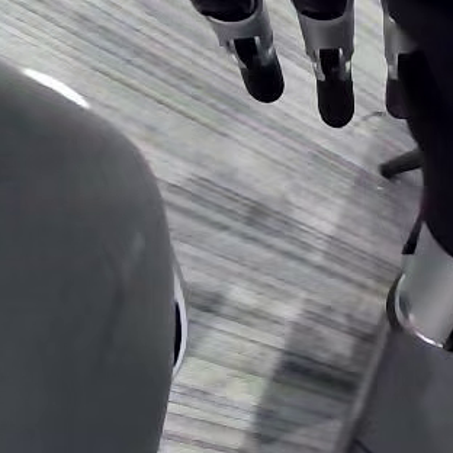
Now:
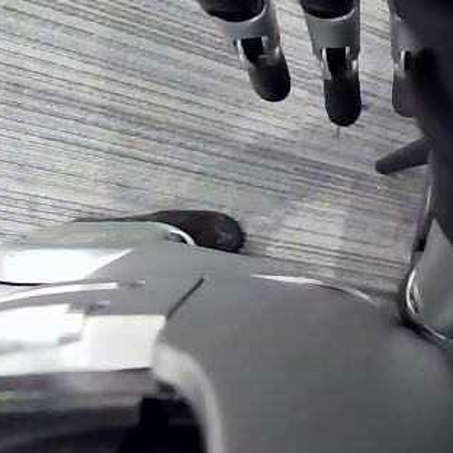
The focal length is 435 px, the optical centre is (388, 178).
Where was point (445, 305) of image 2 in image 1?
on the gripper
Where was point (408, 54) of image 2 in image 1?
on the gripper
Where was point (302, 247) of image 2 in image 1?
[310, 230]
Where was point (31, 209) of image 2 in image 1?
hidden
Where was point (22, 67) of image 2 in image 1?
[106, 13]
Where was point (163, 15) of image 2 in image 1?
hidden
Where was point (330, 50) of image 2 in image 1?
on the gripper
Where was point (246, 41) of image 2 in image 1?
on the gripper
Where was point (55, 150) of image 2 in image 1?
[115, 90]
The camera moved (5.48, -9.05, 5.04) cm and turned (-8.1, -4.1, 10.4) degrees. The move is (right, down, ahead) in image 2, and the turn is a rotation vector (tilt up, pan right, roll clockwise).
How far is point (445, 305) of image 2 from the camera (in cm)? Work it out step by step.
In image 1: it moves with the camera, so can't triangulate
Estimated depth ≈ 9.5 cm
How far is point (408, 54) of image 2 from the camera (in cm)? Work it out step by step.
In image 1: it moves with the camera, so can't triangulate
Estimated depth ≈ 6.9 cm
